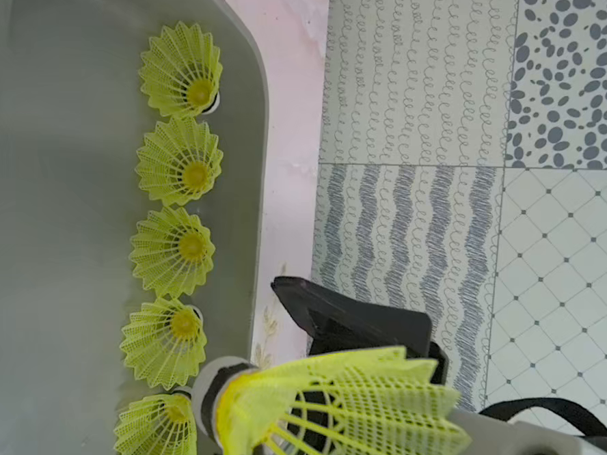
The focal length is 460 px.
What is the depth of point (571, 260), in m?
0.636
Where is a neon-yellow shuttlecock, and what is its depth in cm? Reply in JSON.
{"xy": [181, 69], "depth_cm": 34.3}
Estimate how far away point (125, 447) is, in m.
0.352
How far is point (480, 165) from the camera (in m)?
0.686
